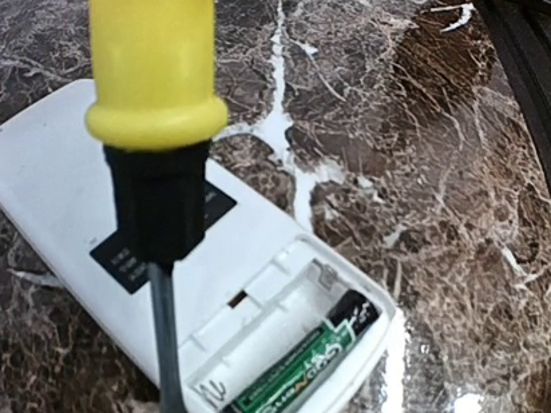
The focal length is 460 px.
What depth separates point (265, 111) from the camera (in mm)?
169

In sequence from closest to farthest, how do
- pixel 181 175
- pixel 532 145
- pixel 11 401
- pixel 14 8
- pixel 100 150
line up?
1. pixel 181 175
2. pixel 11 401
3. pixel 100 150
4. pixel 532 145
5. pixel 14 8

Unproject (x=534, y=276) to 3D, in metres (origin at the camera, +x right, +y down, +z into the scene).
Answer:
(0.087, 0.021, 0.137)

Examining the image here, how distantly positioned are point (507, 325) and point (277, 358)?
7.6cm

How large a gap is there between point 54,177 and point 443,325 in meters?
0.12

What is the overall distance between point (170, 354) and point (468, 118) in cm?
15.8

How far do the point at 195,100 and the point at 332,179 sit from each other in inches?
4.00

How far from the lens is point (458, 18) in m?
0.24

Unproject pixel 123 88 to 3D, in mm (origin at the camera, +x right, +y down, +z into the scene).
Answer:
(-18, -14, 51)

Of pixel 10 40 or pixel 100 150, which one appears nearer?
pixel 100 150

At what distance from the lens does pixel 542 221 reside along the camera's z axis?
152 millimetres

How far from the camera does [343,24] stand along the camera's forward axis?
0.22 m

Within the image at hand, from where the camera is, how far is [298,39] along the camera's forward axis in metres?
0.20

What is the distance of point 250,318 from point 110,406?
42mm

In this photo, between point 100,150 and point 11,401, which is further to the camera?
point 100,150

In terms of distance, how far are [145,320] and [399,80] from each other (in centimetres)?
14.8

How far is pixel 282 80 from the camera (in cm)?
18.1

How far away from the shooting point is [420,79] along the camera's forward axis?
7.63 inches

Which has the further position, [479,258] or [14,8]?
[14,8]

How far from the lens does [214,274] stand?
106mm

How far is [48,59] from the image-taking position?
18.2cm

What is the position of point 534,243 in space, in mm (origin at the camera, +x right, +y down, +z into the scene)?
(92, 11, 145)

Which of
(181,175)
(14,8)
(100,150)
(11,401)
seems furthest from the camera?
(14,8)
